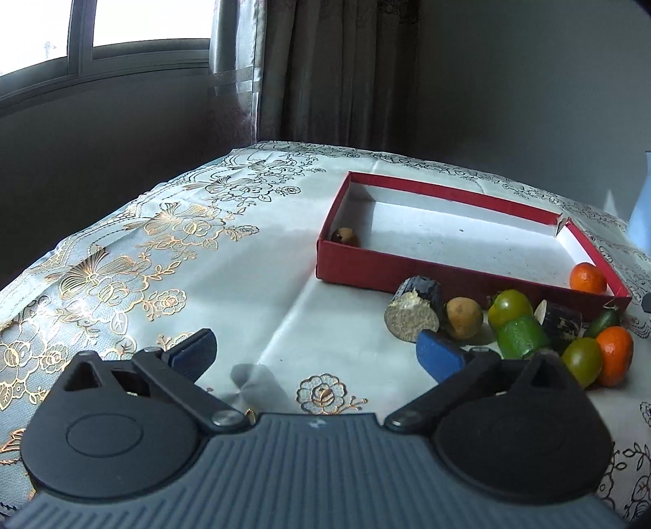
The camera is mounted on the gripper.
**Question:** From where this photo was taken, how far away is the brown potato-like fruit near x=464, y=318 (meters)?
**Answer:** 0.171 m

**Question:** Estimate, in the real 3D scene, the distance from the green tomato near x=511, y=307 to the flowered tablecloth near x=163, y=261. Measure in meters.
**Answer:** 0.272 m

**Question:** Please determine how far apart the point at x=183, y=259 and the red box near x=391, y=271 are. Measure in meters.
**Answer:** 0.170 m

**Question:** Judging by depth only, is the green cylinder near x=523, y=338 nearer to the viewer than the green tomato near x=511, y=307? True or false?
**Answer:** True

